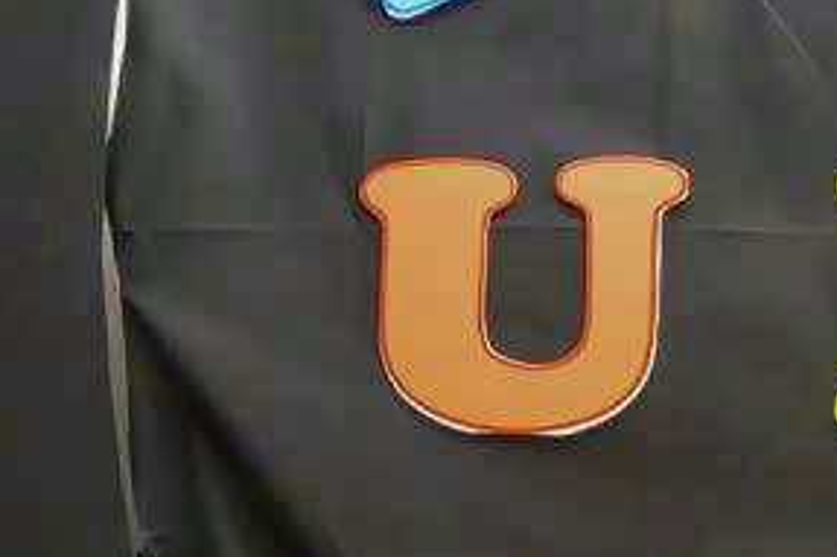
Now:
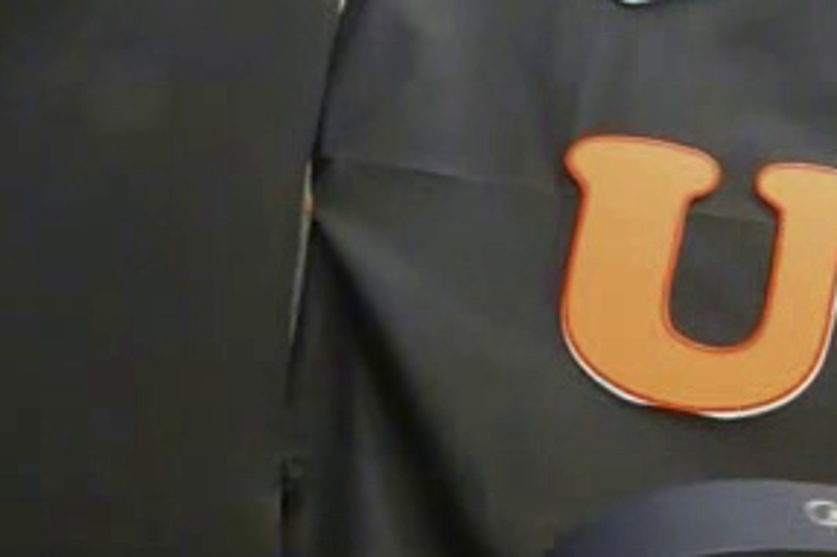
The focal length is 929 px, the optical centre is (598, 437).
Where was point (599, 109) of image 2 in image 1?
[388, 135]
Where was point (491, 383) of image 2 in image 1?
[325, 435]
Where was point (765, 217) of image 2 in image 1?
[571, 219]
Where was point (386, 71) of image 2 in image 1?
[170, 132]
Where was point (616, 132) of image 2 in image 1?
[408, 156]
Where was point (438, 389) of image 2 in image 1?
[275, 446]
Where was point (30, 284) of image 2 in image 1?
out of view
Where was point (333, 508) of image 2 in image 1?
out of view
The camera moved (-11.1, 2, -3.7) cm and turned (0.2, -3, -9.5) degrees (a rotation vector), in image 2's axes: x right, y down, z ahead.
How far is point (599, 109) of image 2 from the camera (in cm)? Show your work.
In image 1: (388, 135)
Lens distortion: too large to triangulate
Depth by eye ≈ 92.3 cm
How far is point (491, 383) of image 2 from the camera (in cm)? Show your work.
In image 1: (325, 435)
Lens distortion: too large to triangulate
Depth by eye ≈ 95.1 cm
